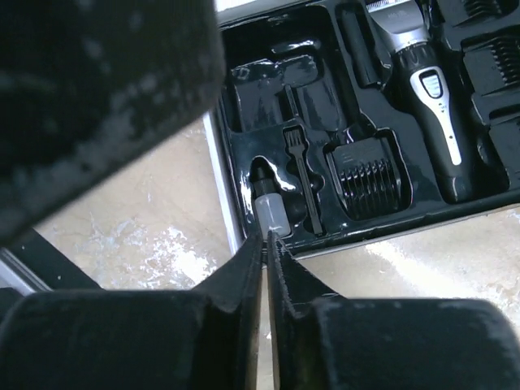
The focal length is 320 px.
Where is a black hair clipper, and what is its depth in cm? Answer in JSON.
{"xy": [398, 19], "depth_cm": 25.9}
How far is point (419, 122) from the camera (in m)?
0.23
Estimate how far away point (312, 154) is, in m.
0.24
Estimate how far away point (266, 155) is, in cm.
24.0
